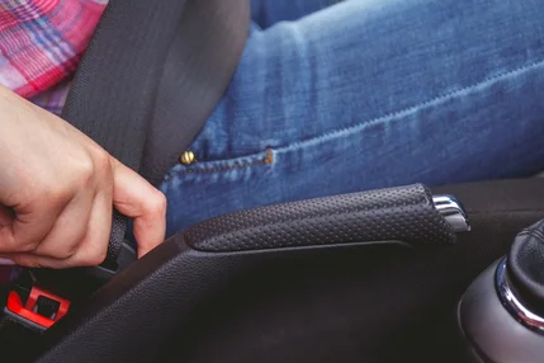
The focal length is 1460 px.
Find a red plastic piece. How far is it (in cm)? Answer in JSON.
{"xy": [32, 305], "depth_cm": 74.9}
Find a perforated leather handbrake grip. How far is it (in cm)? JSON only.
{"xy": [335, 222], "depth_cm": 69.2}
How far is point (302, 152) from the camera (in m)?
0.792
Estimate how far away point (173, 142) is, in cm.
77.0
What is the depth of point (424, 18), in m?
0.795
